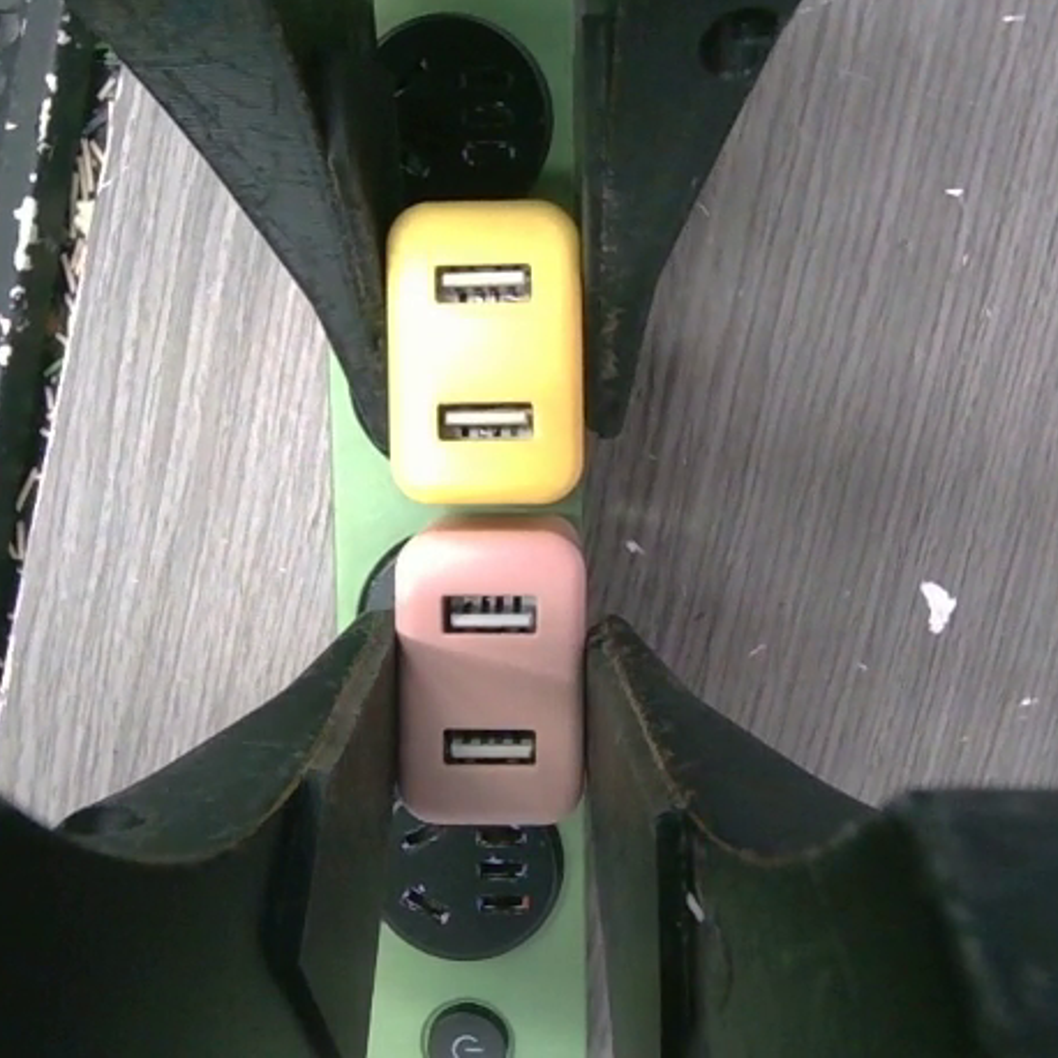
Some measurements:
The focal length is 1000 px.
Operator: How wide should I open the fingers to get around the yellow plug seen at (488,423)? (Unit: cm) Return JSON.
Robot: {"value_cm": 2.5}
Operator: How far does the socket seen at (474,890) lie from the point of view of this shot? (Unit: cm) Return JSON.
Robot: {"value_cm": 17.9}
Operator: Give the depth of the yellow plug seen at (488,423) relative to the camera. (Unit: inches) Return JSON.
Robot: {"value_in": 5.1}
